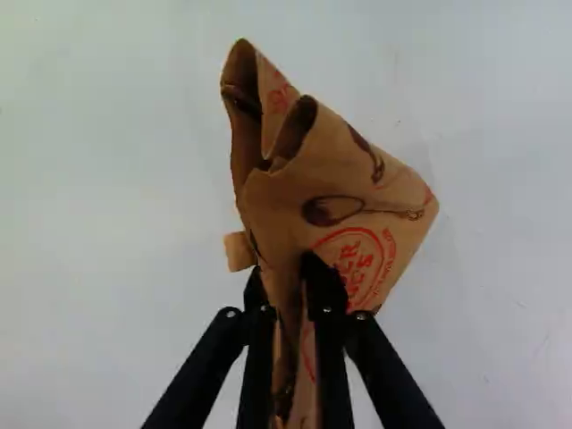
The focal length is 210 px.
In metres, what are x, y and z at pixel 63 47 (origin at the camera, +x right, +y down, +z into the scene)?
(-0.534, -0.408, 0.460)

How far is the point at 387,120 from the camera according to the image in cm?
36.6

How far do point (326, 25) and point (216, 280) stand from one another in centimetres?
53.2

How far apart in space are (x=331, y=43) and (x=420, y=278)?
17.69 inches

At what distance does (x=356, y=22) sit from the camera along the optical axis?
1.159 feet

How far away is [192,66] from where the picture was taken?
41.2 cm

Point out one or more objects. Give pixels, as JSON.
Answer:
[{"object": "bag", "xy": [344, 193]}]

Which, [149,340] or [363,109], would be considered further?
[149,340]

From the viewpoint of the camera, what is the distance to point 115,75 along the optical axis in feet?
1.460

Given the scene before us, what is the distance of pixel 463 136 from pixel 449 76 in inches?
3.93

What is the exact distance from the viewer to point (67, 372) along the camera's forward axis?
624mm

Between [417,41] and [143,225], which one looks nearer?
[417,41]

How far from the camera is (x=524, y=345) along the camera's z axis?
0.379 meters

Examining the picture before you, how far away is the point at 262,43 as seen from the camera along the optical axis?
384mm

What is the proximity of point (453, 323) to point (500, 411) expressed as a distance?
22.3 centimetres

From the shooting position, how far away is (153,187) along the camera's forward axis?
1.531 ft

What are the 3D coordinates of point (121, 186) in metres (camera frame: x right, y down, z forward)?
(-0.395, -0.086, 0.482)

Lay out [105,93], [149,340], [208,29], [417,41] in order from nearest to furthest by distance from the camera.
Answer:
[417,41] → [208,29] → [105,93] → [149,340]
